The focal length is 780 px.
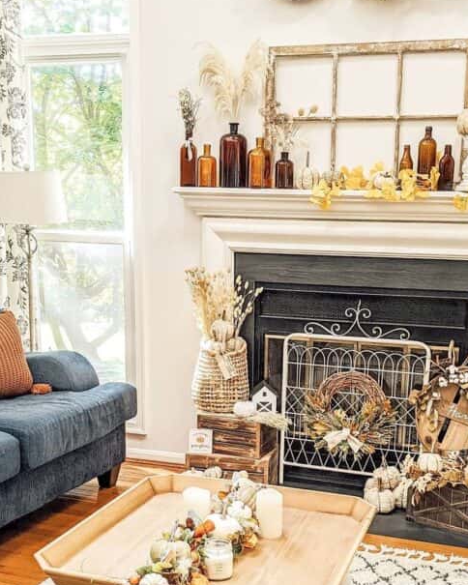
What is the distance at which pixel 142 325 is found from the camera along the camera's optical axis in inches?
161

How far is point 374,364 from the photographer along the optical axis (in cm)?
368

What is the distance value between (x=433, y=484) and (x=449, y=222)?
3.77ft

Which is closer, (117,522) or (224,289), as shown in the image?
(117,522)

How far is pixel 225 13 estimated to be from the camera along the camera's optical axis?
150 inches

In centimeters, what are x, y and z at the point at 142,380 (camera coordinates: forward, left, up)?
(413, 49, -47)

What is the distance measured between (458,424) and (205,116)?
6.21 ft

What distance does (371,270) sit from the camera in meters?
3.62

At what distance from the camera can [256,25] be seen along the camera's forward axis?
375 centimetres

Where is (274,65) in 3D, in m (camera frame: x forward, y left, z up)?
(3.73, -0.19, 1.06)

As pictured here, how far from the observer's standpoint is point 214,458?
3525mm

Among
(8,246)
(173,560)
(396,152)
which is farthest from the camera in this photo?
(8,246)

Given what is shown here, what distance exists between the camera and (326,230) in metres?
3.63

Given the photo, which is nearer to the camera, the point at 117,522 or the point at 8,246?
the point at 117,522

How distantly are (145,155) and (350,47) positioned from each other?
1135mm

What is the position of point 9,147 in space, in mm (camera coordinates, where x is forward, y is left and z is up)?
(4144, 1164, 747)

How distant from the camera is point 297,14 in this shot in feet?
12.1

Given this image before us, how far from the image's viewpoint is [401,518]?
335 cm

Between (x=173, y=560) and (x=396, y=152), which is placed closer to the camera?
(x=173, y=560)

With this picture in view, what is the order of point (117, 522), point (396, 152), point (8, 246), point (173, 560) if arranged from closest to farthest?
point (173, 560), point (117, 522), point (396, 152), point (8, 246)

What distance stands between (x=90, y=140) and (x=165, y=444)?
5.43ft

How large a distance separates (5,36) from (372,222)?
2105mm

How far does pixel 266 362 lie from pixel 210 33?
1.61 meters
